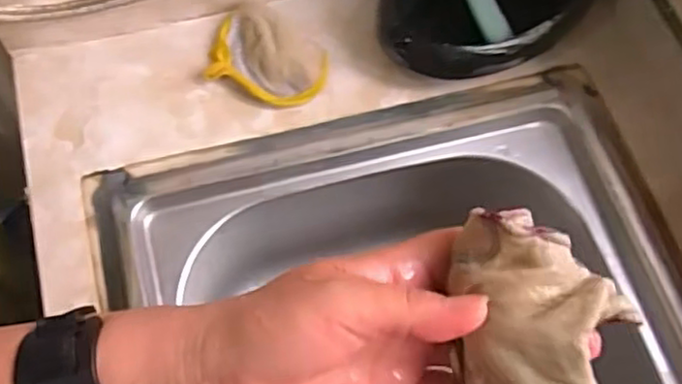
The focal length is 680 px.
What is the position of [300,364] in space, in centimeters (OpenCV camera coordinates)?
(-1.6, 6.4, 25.7)

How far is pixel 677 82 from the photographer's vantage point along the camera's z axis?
0.590 meters

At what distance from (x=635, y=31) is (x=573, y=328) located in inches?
16.65

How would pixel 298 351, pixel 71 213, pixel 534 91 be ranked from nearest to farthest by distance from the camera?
pixel 298 351 < pixel 71 213 < pixel 534 91

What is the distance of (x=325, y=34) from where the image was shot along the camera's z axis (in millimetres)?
603

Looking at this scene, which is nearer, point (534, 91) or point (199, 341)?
point (199, 341)

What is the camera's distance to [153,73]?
1.898 feet

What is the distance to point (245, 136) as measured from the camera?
0.563 m

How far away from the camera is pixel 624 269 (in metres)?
0.552

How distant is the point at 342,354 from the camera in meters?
0.260

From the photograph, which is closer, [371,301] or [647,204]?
[371,301]

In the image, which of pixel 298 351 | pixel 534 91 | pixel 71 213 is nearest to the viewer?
pixel 298 351

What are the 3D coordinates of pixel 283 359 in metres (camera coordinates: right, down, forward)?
(-0.022, 0.063, 0.257)

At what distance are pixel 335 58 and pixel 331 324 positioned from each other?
0.381 meters

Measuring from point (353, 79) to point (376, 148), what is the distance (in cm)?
7.0

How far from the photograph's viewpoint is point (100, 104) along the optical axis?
0.563m

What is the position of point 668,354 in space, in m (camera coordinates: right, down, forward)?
(0.232, 0.116, 0.521)

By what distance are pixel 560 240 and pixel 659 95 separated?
0.388 meters

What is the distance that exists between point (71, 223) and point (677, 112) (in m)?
0.499

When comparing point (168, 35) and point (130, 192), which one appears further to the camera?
point (168, 35)

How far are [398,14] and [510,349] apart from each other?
365mm

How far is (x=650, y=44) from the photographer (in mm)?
596

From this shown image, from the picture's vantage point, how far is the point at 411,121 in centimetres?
57.0
